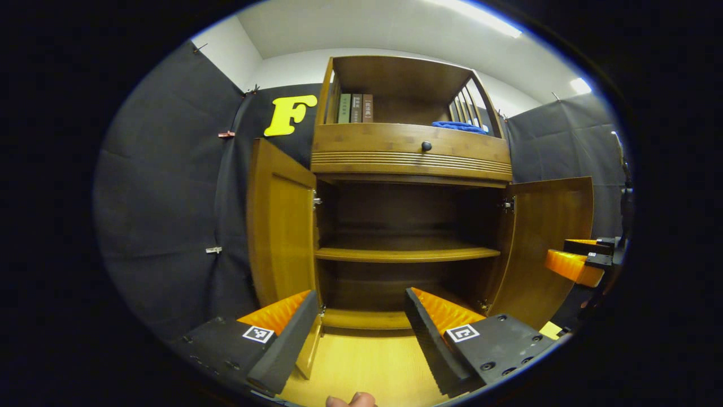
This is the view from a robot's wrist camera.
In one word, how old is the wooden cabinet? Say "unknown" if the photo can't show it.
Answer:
Unknown
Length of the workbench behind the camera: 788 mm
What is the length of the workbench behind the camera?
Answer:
It is 788 mm.
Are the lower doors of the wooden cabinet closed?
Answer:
No, the lower doors are open.
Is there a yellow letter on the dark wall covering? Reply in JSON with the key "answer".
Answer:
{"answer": "yes"}
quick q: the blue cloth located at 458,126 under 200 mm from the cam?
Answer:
no
